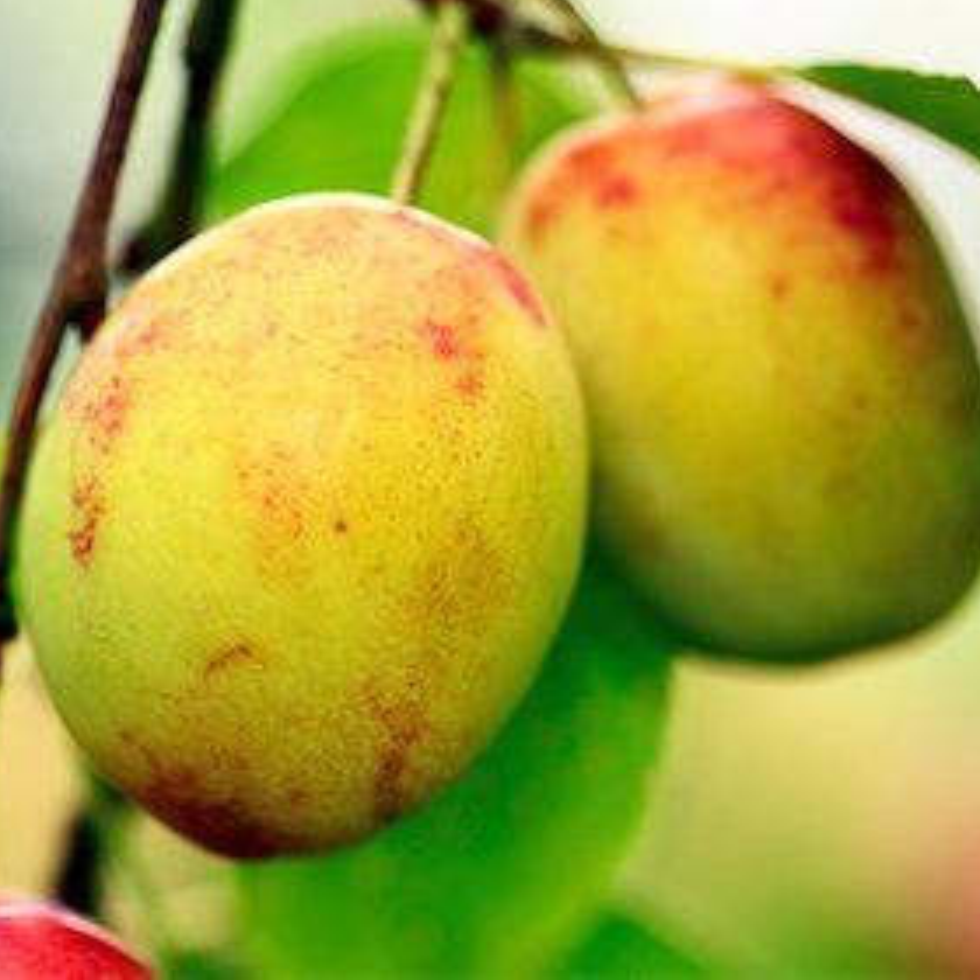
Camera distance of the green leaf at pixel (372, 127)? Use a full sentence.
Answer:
The camera sees the green leaf at pixel (372, 127) at a depth of 28.9 cm.
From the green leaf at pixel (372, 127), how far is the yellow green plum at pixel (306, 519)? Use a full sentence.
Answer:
The vector from the green leaf at pixel (372, 127) to the yellow green plum at pixel (306, 519) has a length of 8.6 cm.
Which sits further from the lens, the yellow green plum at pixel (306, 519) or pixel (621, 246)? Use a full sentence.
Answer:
Between pixel (621, 246) and the yellow green plum at pixel (306, 519), the greater distance from the camera belongs to pixel (621, 246).
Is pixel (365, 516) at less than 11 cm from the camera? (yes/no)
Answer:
No.
